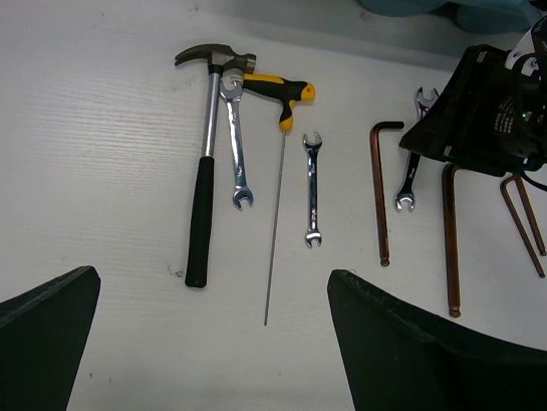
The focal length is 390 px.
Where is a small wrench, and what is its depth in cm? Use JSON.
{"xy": [233, 94], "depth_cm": 39.9}
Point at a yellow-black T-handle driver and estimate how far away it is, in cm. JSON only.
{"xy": [266, 84], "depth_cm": 39.8}
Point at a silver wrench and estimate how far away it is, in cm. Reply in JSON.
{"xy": [404, 195], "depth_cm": 42.7}
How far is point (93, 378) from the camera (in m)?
0.36
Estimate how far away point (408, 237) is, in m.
0.43
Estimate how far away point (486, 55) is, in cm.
32.0
